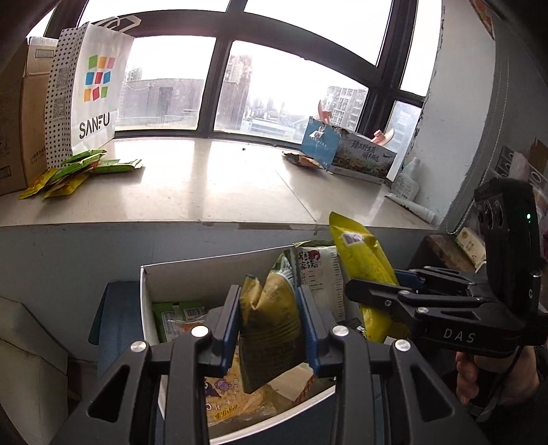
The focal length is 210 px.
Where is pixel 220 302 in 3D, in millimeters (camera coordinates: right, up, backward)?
(-78, -102, -314)

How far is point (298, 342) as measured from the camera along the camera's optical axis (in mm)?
103

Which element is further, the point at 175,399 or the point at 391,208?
the point at 391,208

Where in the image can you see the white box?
(147, 308)

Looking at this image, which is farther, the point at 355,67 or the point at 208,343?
the point at 355,67

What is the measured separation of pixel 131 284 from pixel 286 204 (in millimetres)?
330

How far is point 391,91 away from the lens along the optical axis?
0.693 m

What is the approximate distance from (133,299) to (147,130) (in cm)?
63.7

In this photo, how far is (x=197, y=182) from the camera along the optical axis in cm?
39.2

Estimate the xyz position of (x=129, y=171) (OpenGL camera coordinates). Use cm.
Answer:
(-30.8, 14.4, -37.1)

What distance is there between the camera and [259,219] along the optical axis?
33.7 centimetres

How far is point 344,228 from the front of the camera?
0.574 ft

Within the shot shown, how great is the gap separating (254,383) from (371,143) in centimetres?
77.0

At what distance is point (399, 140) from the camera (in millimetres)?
738

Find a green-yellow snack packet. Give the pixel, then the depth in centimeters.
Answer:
(271,325), 10.1 centimeters

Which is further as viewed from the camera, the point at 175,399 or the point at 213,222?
the point at 213,222

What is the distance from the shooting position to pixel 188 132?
0.672m

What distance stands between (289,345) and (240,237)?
24.5 centimetres

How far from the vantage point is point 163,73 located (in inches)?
19.99

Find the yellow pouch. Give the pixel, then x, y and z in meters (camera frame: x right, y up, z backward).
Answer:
(363, 260), at (0.076, -0.019, -0.160)
